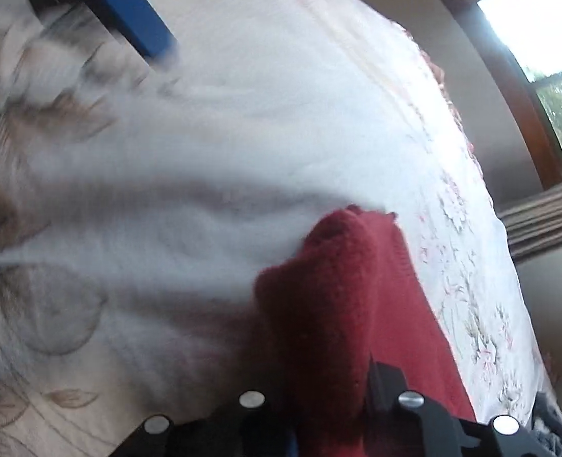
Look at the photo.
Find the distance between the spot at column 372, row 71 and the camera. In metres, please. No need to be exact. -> I'd say 0.50 metres.
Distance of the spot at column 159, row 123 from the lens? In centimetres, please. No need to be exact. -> I'd estimate 14 centimetres.
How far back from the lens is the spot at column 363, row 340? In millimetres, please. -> Close to 88 millimetres.
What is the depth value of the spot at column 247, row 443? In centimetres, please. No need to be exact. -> I'd estimate 6 centimetres.
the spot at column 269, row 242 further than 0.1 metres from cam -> Yep.
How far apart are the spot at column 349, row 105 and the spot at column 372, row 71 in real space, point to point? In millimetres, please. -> Looks like 223 millimetres.
